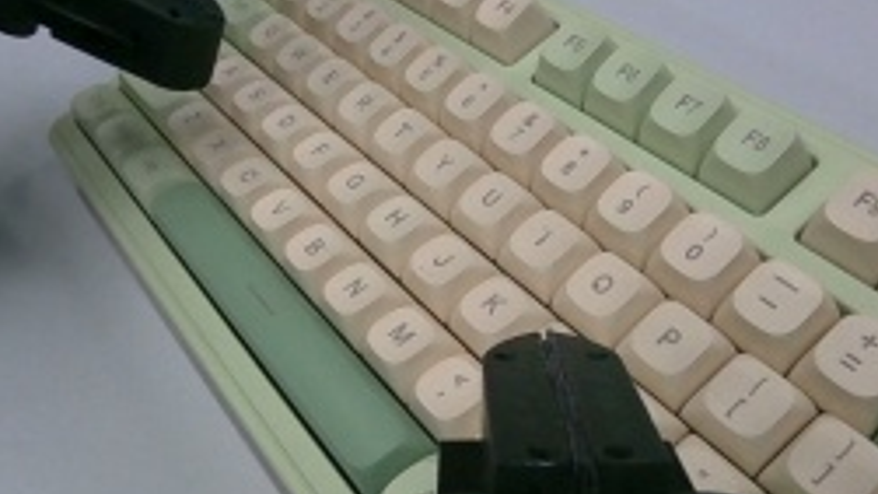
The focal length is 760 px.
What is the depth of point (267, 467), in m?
0.190
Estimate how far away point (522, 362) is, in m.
0.098
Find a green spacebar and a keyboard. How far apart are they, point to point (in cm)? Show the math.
Green spacebar: at (372, 439), depth ≈ 15.5 cm
Keyboard: at (449, 173), depth ≈ 18.8 cm
Offset across the image ≈ 6.3 cm
Depth offset = 18.8 - 15.5 = 3.3 cm
Distance = sqrt(offset across the image^2 + depth offset^2) = sqrt(6.3^2 + 3.3^2) = 7.1 cm
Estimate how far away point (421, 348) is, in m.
0.163
